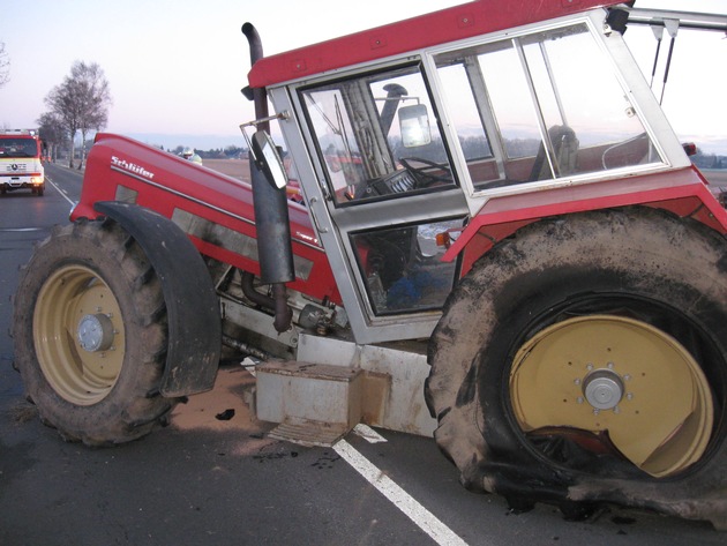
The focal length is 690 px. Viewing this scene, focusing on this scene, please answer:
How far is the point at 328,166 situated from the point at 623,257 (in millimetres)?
1569

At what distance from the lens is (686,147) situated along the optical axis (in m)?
3.86

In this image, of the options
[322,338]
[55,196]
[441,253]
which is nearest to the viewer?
[441,253]

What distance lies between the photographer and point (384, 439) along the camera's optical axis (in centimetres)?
406

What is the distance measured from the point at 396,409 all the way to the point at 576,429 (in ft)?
3.33

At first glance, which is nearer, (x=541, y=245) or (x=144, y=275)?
(x=541, y=245)

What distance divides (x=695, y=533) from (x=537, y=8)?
2329mm

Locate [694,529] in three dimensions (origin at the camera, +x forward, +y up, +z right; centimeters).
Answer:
(302, -112, 144)

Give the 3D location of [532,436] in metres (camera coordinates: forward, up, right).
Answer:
(3.21, -0.76, 0.78)

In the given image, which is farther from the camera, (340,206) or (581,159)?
(340,206)

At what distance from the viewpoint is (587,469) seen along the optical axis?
302 cm

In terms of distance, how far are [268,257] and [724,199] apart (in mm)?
3234

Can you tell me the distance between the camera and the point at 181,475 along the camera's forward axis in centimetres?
366

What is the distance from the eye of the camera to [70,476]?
3.63 meters

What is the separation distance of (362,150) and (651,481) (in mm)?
2080

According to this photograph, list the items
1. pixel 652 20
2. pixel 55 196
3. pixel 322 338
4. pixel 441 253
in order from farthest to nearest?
pixel 55 196, pixel 322 338, pixel 441 253, pixel 652 20

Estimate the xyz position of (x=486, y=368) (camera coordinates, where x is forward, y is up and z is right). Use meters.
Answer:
(3.04, -0.42, 0.54)

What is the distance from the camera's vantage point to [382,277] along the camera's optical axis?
366 centimetres

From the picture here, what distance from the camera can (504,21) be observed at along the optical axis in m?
2.91

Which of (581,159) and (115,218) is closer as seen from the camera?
(581,159)

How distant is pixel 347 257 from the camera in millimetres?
3654

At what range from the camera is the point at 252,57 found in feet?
12.1

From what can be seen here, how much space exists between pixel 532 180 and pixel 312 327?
169 cm
